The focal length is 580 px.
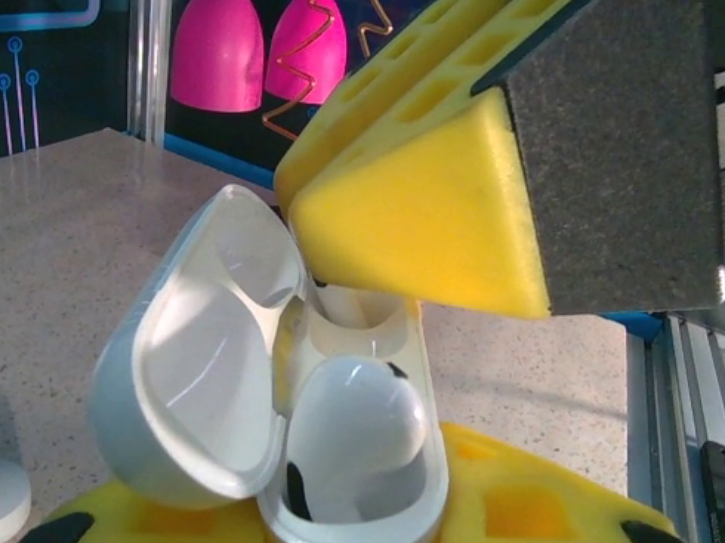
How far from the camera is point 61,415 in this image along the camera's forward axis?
367 mm

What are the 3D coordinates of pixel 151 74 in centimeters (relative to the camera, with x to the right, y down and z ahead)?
(-29.2, -27.2, 77.4)

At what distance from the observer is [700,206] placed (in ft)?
0.279

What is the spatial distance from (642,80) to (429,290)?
0.041 m

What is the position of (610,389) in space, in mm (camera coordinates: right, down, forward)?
(218, 104, 516)

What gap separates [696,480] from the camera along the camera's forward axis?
0.444 meters

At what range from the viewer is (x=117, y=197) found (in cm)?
61.9

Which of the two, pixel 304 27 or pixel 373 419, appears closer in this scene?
pixel 373 419

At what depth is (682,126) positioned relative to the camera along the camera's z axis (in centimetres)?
8.0

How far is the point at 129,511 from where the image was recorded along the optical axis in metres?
0.063

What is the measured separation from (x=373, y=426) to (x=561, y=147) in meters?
0.044

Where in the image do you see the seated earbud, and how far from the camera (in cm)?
(360, 431), 6.1 cm

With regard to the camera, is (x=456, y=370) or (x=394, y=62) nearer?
(x=394, y=62)

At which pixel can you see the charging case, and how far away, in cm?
(206, 379), 6.2 cm

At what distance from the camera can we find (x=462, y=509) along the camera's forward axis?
2.47 inches

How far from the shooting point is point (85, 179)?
64.0 cm

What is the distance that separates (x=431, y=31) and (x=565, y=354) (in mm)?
488

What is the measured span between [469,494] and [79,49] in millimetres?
777

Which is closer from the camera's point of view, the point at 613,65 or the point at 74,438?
the point at 613,65
